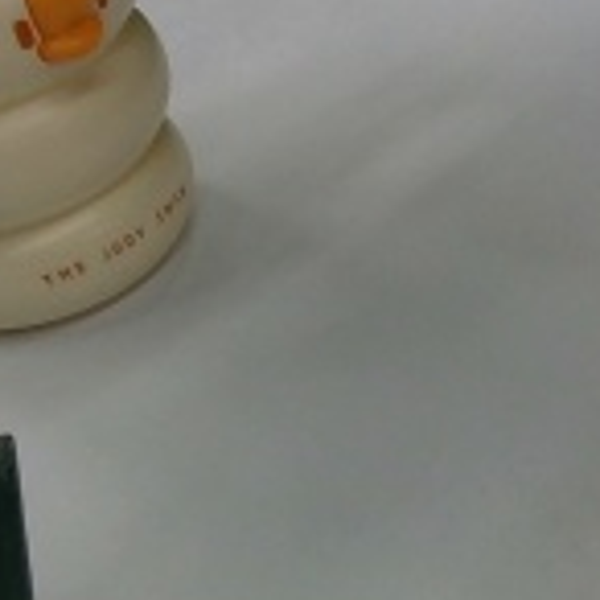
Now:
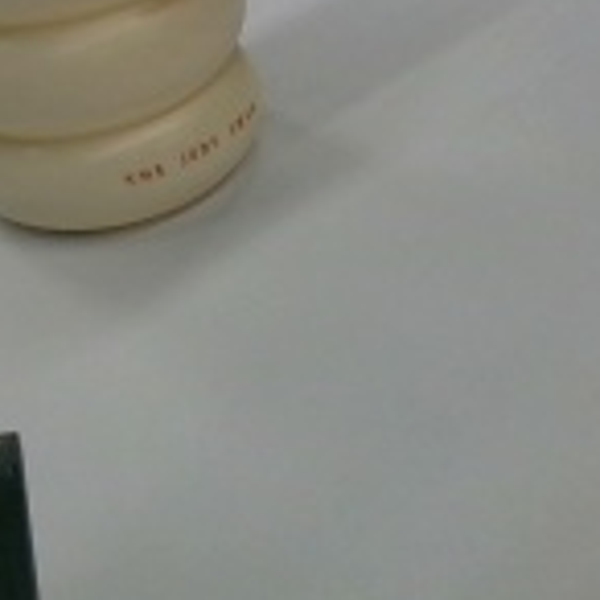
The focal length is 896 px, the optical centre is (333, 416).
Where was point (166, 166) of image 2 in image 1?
[87, 262]
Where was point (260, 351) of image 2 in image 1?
[193, 465]
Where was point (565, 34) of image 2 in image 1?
[516, 95]
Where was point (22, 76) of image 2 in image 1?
out of view
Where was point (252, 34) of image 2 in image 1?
[191, 102]
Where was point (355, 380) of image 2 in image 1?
[296, 497]
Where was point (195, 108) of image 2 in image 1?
[118, 198]
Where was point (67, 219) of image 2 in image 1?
out of view
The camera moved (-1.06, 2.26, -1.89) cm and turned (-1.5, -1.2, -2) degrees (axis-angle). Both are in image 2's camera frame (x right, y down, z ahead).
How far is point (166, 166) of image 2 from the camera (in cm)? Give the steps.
Match in image 1: (87, 262)
Lens distortion: small
Without the rotation = (87, 262) rotated by (1.5, 1.2, 2) degrees = (112, 230)
Disparity in y = 230 - 166 = 64 px
Pixels from centre = 230 - 416 = -186 px
Depth = (focal length * move down - pixels from centre * move ahead) / disparity = (896 * 2.26 - (-186) * (-1.89)) / 64 = (2024.96 - 351.54) / 64 = 1673.42 / 64 = 26.1 cm
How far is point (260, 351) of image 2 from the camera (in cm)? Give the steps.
Match in image 1: (193, 465)
Lens distortion: small
Without the rotation = (193, 465) rotated by (1.5, 1.2, 2) degrees = (211, 437)
Disparity in y = 437 - 351 = 86 px
Pixels from centre = 437 - 416 = 21 px
Depth = (focal length * move down - pixels from centre * move ahead) / disparity = (896 * 2.26 - 21 * (-1.89)) / 86 = (2024.96 - (-39.69)) / 86 = 2064.65 / 86 = 24.0 cm
